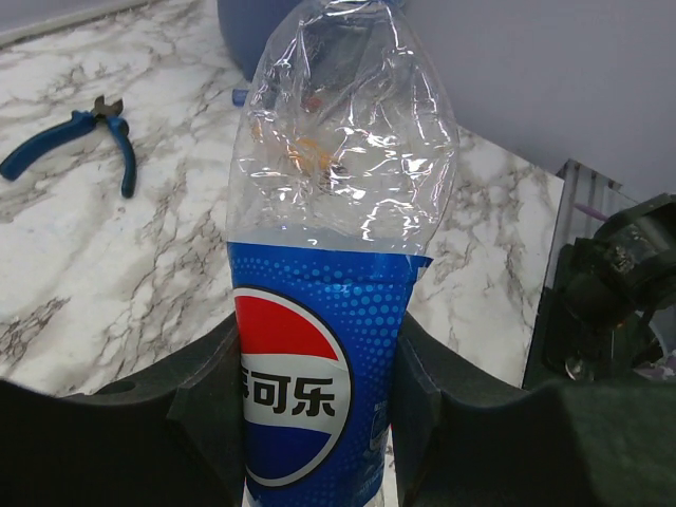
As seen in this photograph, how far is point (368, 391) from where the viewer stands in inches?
4.31

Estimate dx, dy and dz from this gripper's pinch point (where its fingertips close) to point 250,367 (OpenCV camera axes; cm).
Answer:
(-1.7, 1.0, -3.9)

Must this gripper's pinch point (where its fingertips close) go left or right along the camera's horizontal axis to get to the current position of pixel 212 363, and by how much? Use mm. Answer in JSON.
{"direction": "left", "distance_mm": 21}

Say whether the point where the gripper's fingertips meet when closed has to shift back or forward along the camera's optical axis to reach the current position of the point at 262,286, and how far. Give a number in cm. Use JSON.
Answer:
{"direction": "back", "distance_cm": 4.3}

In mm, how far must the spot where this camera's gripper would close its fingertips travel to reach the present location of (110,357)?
243

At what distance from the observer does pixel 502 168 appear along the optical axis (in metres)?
0.622

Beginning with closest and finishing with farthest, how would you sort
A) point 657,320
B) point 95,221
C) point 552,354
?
1. point 95,221
2. point 552,354
3. point 657,320

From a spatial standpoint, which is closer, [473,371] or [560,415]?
[560,415]

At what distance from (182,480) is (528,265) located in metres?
0.501

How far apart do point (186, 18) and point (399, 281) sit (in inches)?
28.43

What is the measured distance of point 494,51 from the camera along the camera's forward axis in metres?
0.617

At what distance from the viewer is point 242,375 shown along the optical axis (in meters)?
0.114

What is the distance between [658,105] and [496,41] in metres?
0.242

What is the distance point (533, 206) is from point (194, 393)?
59.5 cm

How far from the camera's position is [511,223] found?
0.544 metres

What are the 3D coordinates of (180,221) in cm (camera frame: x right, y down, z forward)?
(-16.0, -3.7, 40.8)

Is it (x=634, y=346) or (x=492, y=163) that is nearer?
(x=634, y=346)

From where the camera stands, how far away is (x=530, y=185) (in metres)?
0.614

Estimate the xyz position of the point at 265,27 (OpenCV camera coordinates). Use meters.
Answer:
(-0.096, -0.292, 0.520)

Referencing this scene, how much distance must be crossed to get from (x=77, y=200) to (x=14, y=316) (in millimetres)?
127

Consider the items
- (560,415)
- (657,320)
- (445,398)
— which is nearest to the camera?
(560,415)

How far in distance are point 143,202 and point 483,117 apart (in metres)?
0.543

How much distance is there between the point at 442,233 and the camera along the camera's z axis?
0.497m

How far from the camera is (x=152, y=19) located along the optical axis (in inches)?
24.79

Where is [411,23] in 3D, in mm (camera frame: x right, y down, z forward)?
(109, -367, 641)

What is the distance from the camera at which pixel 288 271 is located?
0.340 feet

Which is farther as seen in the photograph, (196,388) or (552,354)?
(552,354)
